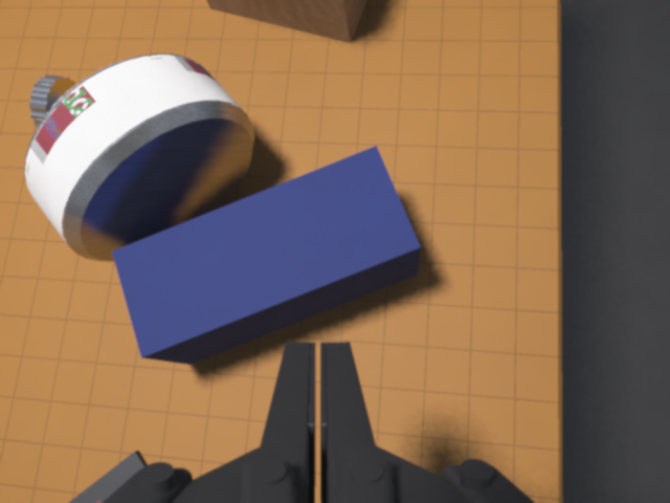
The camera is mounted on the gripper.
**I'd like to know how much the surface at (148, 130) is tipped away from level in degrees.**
Around 46°.

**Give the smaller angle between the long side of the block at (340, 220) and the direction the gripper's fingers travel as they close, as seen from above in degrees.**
Around 20°.

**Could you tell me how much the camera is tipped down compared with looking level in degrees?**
Around 75°.

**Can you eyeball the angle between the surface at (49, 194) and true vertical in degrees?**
Around 44°.

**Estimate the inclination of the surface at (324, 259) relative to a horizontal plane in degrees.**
Around 0°.

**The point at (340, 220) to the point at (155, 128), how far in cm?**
Around 7 centimetres.

